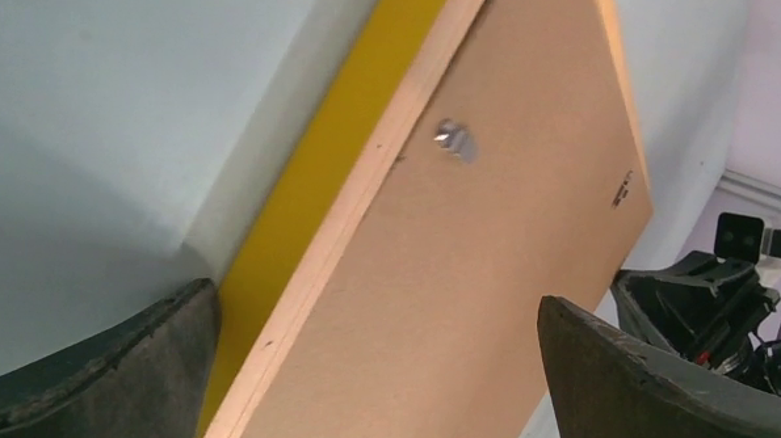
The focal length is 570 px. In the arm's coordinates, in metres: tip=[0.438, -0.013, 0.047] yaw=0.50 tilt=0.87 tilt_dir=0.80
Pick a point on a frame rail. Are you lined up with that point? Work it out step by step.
Frame rail: at (351, 119)
Spot straight below the gripper: (333, 278)
Error right in the image ~ 0.014 m
Error up in the image ~ 0.041 m
Image right, in the arm's axes = (cos(yaw), sin(yaw)) = (cos(0.50), sin(0.50)) = (0.878, 0.479)
Image up, in the arm's axes = (-sin(yaw), cos(yaw)) = (-0.479, 0.878)
Move = error right * image right + error up * image up = 0.014 * (0.878, 0.479) + 0.041 * (-0.479, 0.878) = (-0.007, 0.043) m
Target = tip + move = (0.438, -0.013) + (-0.007, 0.043) = (0.431, 0.030) m
Length of the move = sqrt((-0.007)**2 + 0.043**2) = 0.044 m
Lined up (within 0.02 m)? 0.044 >= 0.02, so no
